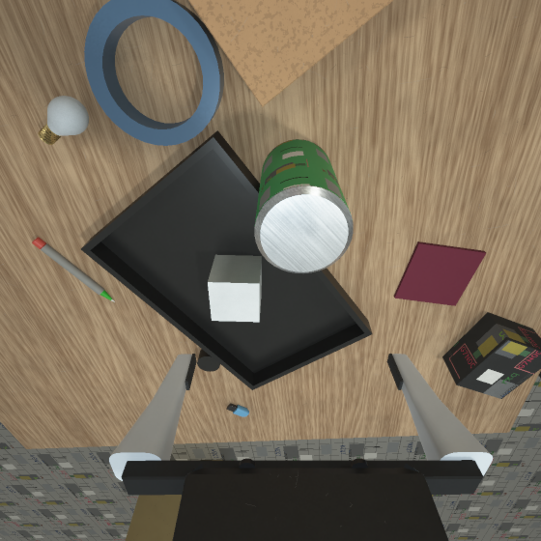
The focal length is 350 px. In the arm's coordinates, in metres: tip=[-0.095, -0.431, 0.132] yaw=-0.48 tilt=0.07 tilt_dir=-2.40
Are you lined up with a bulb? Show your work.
Bulb: pixel (64, 119)
Going straight down, the gripper lands at: (287, 252)
Error right in the image ≈ -0.180 m
Error up in the image ≈ 0.066 m
Image right, in the arm's axes = (cos(yaw), sin(yaw)) = (cos(-0.48), sin(-0.48)) = (0.887, -0.462)
Image up, in the arm's axes = (-sin(yaw), cos(yaw)) = (0.462, 0.887)
Move = error right * image right + error up * image up = -0.180 * (0.887, -0.462) + 0.066 * (0.462, 0.887) = (-0.129, 0.142) m
Target = tip + move = (-0.095, -0.431) + (-0.129, 0.142) = (-0.224, -0.289) m
Length of the move = sqrt((-0.129)^2 + 0.142^2) = 0.192 m
Lined up (within 0.02 m)? 0.192 >= 0.02, so no
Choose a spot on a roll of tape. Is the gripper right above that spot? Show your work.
Roll of tape: pixel (111, 89)
Going straight down, the gripper lands at: (287, 252)
Error right in the image ≈ -0.140 m
Error up in the image ≈ 0.087 m
Image right, in the arm's axes = (cos(yaw), sin(yaw)) = (cos(-0.48), sin(-0.48)) = (0.887, -0.462)
Image up, in the arm's axes = (-sin(yaw), cos(yaw)) = (0.462, 0.887)
Move = error right * image right + error up * image up = -0.140 * (0.887, -0.462) + 0.087 * (0.462, 0.887) = (-0.084, 0.142) m
Target = tip + move = (-0.095, -0.431) + (-0.084, 0.142) = (-0.179, -0.289) m
Length of the move = sqrt((-0.084)^2 + 0.142^2) = 0.165 m
Lined up (within 0.02 m)? 0.165 >= 0.02, so no
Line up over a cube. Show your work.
Cube: pixel (236, 288)
Going straight down, the gripper lands at: (287, 252)
Error right in the image ≈ -0.048 m
Error up in the image ≈ -0.084 m
Image right, in the arm's axes = (cos(yaw), sin(yaw)) = (cos(-0.48), sin(-0.48)) = (0.887, -0.462)
Image up, in the arm's axes = (-sin(yaw), cos(yaw)) = (0.462, 0.887)
Move = error right * image right + error up * image up = -0.048 * (0.887, -0.462) + (-0.084) * (0.462, 0.887) = (-0.081, -0.052) m
Target = tip + move = (-0.095, -0.431) + (-0.081, -0.052) = (-0.176, -0.483) m
Length of the move = sqrt((-0.081)^2 + (-0.052)^2) = 0.096 m
Lined up before moving (within 0.02 m)? 0.096 >= 0.02, so no
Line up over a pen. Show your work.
Pen: pixel (71, 268)
Going straight down, the gripper lands at: (287, 252)
Error right in the image ≈ -0.238 m
Error up in the image ≈ -0.092 m
Image right, in the arm's axes = (cos(yaw), sin(yaw)) = (cos(-0.48), sin(-0.48)) = (0.887, -0.462)
Image up, in the arm's axes = (-sin(yaw), cos(yaw)) = (0.462, 0.887)
Move = error right * image right + error up * image up = -0.238 * (0.887, -0.462) + (-0.092) * (0.462, 0.887) = (-0.254, 0.028) m
Target = tip + move = (-0.095, -0.431) + (-0.254, 0.028) = (-0.349, -0.403) m
Length of the move = sqrt((-0.254)^2 + 0.028^2) = 0.256 m
Lined up before moving (within 0.02 m)? 0.256 >= 0.02, so no
